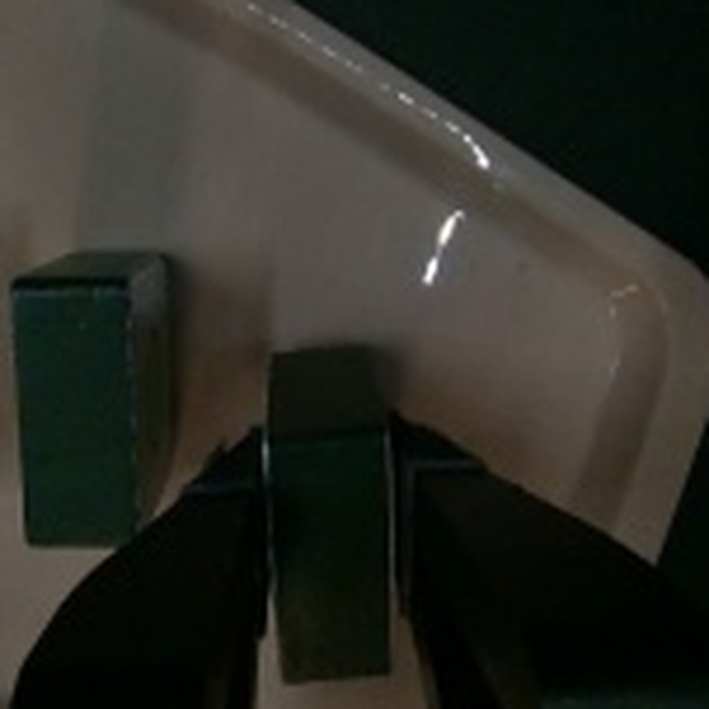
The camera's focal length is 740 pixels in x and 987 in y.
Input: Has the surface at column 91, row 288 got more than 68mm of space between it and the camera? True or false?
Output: true
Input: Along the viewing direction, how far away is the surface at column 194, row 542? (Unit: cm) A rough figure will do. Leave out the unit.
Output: 10
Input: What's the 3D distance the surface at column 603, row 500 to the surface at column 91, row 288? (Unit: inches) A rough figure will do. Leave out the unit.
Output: 4
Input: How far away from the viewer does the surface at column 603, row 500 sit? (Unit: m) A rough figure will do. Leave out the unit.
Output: 0.16
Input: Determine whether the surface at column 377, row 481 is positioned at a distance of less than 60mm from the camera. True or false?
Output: false
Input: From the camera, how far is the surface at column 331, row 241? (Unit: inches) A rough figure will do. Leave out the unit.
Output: 6
